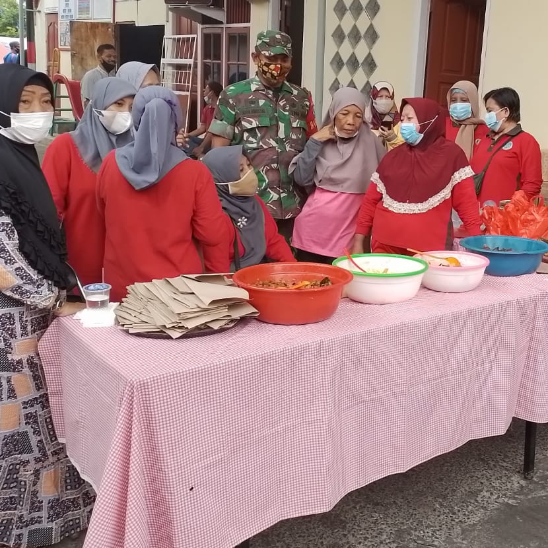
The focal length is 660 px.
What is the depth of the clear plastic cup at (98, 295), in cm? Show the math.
Opposite edges: (82, 292), (110, 292)
Actual size: about 8.5 cm
Size in the image = 110 - 82 = 28 px
Distance = focal length * actual size / size in the image = 660 * 8.5 / 28 = 200.4 cm
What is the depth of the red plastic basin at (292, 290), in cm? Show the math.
Opposite edges: (232, 279), (352, 276)
Actual size: about 36.4 cm
Size in the image = sqrt((352 - 232)^2 + (279 - 276)^2) = 120 px
Distance = focal length * actual size / size in the image = 660 * 36.4 / 120 = 200.2 cm
